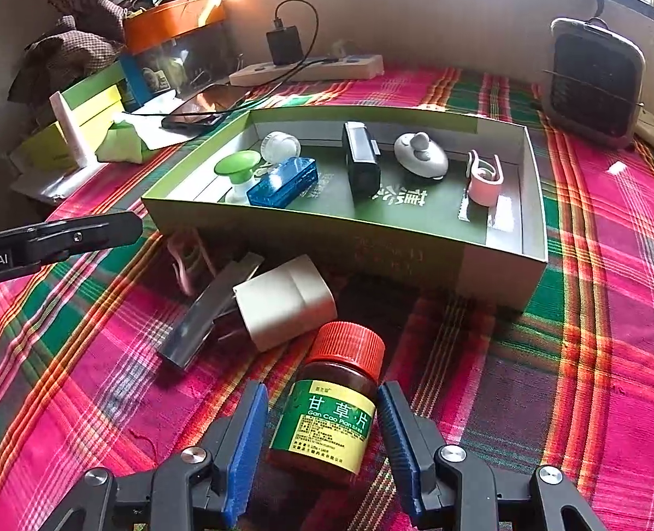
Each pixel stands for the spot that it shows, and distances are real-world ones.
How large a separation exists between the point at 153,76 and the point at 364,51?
0.427m

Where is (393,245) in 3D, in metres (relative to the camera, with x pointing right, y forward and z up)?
(0.029, 0.148, 0.009)

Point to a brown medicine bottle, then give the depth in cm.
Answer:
(335,409), 9.6 cm

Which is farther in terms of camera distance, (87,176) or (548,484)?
(87,176)

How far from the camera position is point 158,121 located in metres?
0.363

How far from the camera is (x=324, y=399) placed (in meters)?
0.099

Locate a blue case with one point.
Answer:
[286, 182]

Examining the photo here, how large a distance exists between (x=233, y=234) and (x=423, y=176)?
0.135 meters

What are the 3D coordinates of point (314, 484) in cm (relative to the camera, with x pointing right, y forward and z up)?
(-0.4, 10.5, -8.1)

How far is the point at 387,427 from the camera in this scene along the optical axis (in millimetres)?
93

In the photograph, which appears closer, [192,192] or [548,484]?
[548,484]

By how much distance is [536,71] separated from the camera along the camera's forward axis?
38.9cm

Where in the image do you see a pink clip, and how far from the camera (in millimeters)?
[483, 182], 186 millimeters

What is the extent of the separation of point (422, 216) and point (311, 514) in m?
0.169

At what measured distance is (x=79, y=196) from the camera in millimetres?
347

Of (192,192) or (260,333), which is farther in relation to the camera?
(192,192)

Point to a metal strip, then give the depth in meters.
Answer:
(206,311), 0.161 meters

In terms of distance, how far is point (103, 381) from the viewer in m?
0.149

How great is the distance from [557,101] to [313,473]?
399mm

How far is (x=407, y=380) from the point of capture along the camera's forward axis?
0.130 m

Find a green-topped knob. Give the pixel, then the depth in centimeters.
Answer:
(239, 166), 21.2 centimeters

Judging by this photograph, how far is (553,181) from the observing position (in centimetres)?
21.5

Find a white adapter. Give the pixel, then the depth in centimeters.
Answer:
(286,302), 14.3 centimeters
